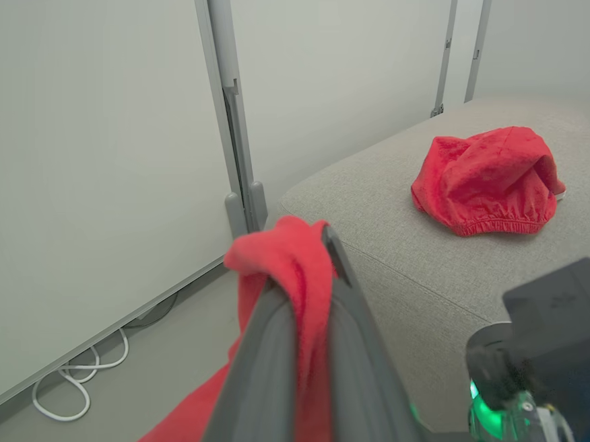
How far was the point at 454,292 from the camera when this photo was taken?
373mm

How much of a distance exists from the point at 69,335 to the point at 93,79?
488 mm

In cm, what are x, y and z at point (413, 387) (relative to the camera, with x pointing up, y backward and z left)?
(-22.5, -43.4, -16.0)

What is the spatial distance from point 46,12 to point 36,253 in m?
0.381

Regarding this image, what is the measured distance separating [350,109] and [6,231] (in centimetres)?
89.7

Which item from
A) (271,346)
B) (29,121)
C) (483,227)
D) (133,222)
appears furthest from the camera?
(133,222)

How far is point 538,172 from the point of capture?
0.380 metres

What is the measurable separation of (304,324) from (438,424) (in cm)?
47.5

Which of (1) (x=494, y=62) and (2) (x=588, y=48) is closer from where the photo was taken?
(2) (x=588, y=48)

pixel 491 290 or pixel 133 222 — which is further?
pixel 133 222

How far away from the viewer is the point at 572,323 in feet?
0.219

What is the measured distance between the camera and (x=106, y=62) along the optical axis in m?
0.548

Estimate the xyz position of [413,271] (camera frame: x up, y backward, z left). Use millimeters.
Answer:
(-64, -409, -151)

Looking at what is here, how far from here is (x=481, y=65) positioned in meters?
1.262

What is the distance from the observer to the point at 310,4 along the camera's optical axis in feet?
2.559

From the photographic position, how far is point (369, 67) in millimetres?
1033

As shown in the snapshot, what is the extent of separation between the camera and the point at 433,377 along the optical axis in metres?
0.396

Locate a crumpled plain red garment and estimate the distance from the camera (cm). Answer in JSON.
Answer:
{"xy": [488, 177], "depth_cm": 38.7}
